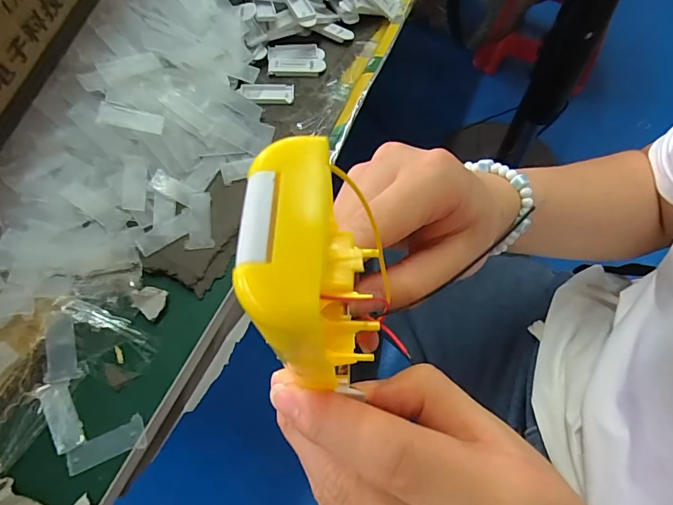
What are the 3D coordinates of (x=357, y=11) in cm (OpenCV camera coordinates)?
(2.4, -25.8, 45.4)

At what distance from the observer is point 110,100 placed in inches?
13.82

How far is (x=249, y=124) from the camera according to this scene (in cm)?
38.7

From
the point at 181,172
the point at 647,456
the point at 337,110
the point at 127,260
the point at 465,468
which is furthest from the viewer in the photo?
the point at 337,110

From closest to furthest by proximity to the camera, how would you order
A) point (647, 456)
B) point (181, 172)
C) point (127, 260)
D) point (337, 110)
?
point (647, 456), point (127, 260), point (181, 172), point (337, 110)

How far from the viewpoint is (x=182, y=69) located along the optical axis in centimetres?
38.0

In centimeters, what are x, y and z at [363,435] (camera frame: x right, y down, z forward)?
(0.7, 5.0, 11.6)

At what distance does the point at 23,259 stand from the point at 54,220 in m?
0.035

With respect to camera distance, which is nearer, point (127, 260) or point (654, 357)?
point (654, 357)

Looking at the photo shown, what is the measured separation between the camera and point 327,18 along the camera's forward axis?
451mm

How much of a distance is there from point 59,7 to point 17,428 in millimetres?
290

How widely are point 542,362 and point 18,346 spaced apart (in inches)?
16.25

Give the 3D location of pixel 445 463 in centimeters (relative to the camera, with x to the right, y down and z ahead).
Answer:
(2.8, 5.5, 10.9)

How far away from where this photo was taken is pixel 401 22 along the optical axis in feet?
1.321

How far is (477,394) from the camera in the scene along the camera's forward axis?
1.420 feet

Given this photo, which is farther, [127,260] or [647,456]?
[127,260]

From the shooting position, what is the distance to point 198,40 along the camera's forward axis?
0.399 meters

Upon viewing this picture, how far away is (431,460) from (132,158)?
33.8cm

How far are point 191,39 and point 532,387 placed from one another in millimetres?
440

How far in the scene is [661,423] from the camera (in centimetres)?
26.2

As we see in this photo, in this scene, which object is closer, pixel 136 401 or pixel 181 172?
pixel 136 401

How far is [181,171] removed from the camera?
0.369 metres

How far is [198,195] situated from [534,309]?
35.7cm
